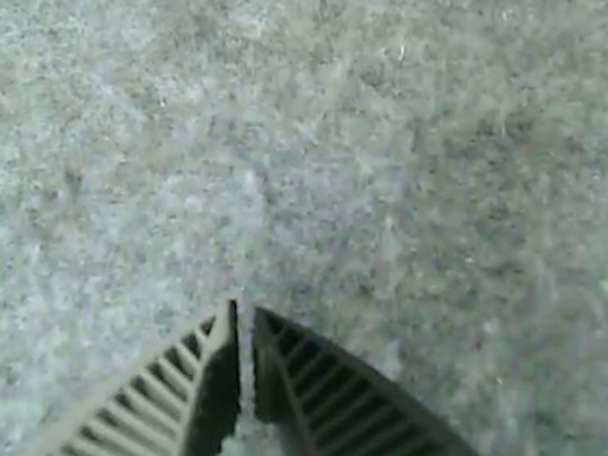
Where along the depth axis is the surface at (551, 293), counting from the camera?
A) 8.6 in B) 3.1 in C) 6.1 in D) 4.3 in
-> C) 6.1 in
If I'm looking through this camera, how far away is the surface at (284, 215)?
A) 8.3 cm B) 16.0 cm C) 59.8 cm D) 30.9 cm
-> B) 16.0 cm
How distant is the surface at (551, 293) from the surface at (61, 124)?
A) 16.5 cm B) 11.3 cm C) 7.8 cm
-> B) 11.3 cm
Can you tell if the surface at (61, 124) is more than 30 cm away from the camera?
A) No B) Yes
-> A) No
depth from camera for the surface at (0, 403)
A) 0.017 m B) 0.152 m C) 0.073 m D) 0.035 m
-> B) 0.152 m
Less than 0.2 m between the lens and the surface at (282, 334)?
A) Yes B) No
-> A) Yes
